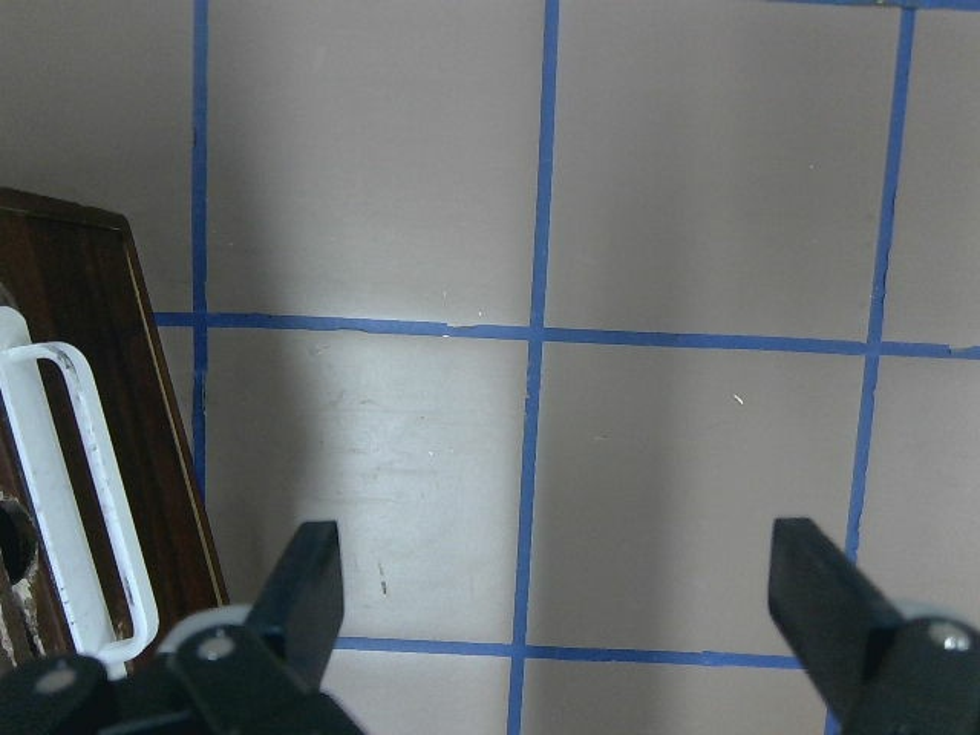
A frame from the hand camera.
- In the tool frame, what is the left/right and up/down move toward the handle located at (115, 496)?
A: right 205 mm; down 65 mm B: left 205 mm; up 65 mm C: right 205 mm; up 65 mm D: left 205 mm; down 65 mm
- D
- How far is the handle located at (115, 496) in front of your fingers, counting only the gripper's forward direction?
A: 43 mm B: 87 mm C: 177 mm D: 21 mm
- C
